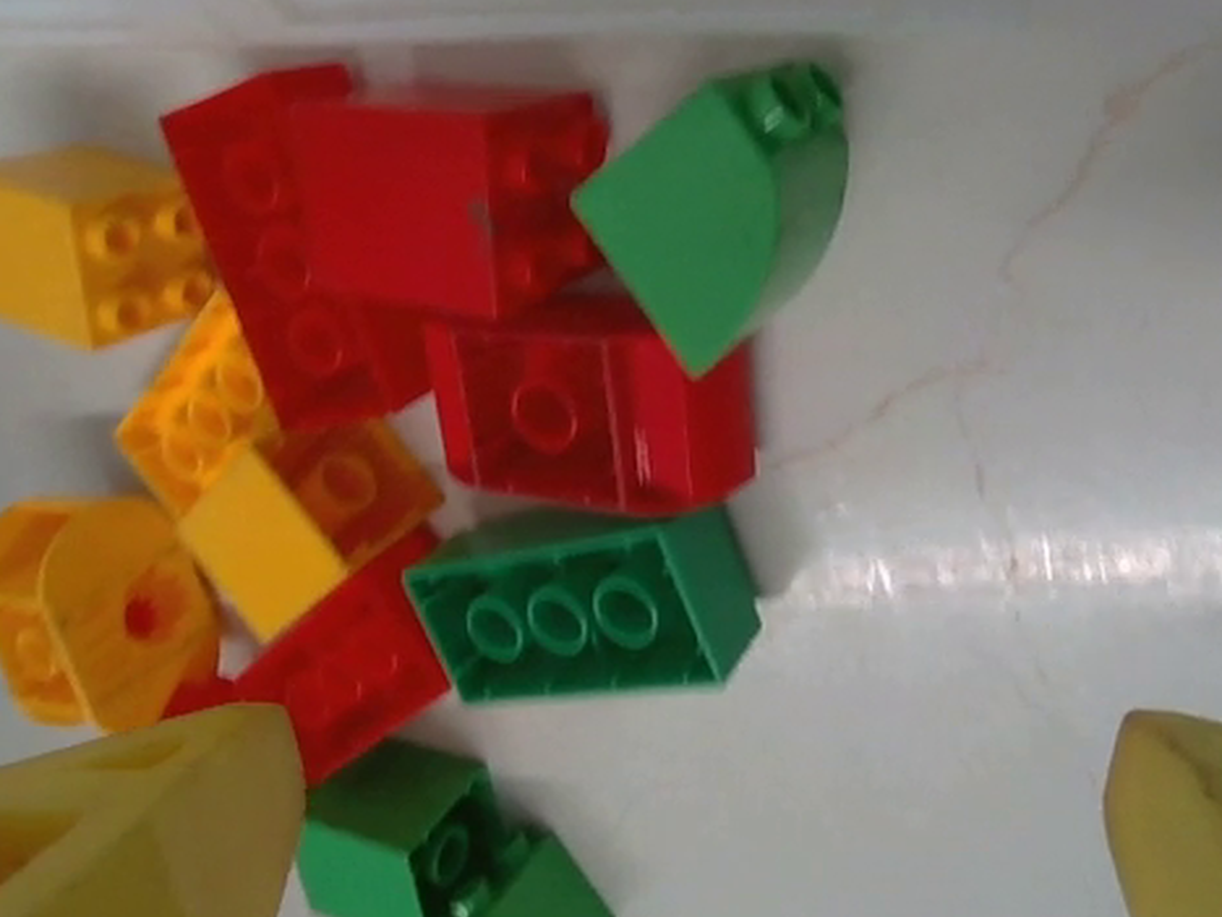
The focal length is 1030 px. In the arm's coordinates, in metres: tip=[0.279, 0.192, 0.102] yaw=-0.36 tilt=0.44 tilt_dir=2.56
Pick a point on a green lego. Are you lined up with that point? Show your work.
Green lego: at (716, 210)
Where the gripper would land: (929, 417)
Offset right in the picture ≈ -0.025 m
Offset up in the picture ≈ 0.038 m
Picture right, in the arm's axes = (cos(yaw), sin(yaw)) = (cos(-0.36), sin(-0.36)) = (0.936, -0.352)
Picture up, in the arm's axes = (-sin(yaw), cos(yaw)) = (0.352, 0.936)
Move = offset right * picture right + offset up * picture up = -0.025 * (0.936, -0.352) + 0.038 * (0.352, 0.936) = (-0.010, 0.044) m
Target = tip + move = (0.279, 0.192) + (-0.010, 0.044) = (0.269, 0.236) m
Distance to move = sqrt((-0.010)^2 + 0.044^2) = 0.045 m
Lined up (within 0.02 m)? 0.045 >= 0.02, so no
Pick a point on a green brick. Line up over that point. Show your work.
Green brick: at (403, 829)
Where the gripper would land: (929, 417)
Offset right in the picture ≈ -0.105 m
Offset up in the picture ≈ -0.112 m
Picture right, in the arm's axes = (cos(yaw), sin(yaw)) = (cos(-0.36), sin(-0.36)) = (0.936, -0.352)
Picture up, in the arm's axes = (-sin(yaw), cos(yaw)) = (0.352, 0.936)
Move = offset right * picture right + offset up * picture up = -0.105 * (0.936, -0.352) + (-0.112) * (0.352, 0.936) = (-0.138, -0.068) m
Target = tip + move = (0.279, 0.192) + (-0.138, -0.068) = (0.141, 0.124) m
Distance to move = sqrt((-0.138)^2 + (-0.068)^2) = 0.154 m
Lined up before the move (within 0.02 m)? 0.154 >= 0.02, so no
